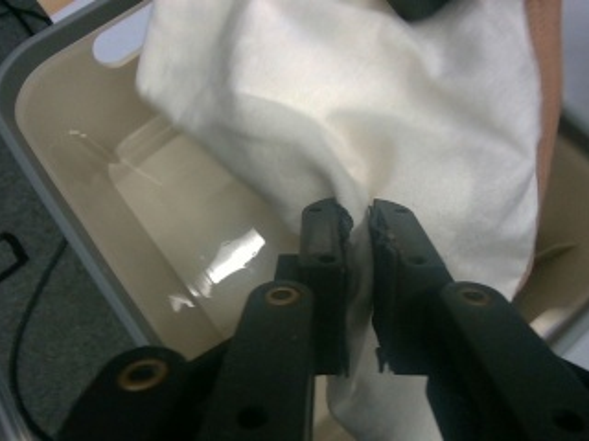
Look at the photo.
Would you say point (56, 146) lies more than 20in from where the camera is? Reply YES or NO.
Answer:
NO.
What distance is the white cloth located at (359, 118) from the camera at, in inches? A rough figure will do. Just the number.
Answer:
4
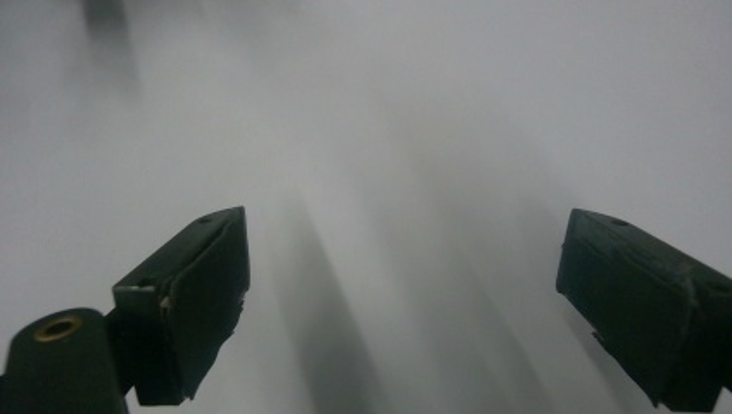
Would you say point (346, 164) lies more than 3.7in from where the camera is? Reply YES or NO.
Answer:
YES.
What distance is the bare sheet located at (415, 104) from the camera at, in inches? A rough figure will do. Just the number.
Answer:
6
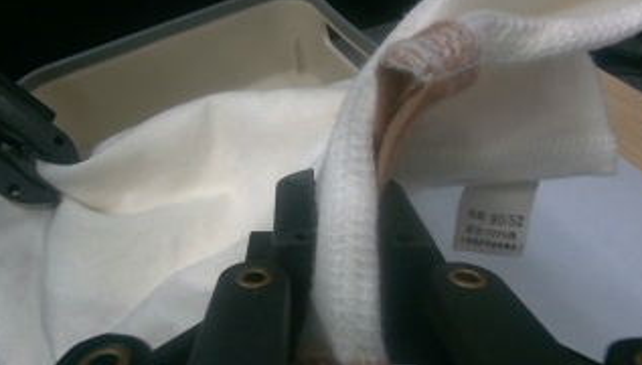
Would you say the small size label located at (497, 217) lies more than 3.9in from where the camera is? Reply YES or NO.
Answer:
YES.
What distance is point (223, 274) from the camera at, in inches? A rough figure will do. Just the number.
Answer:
3
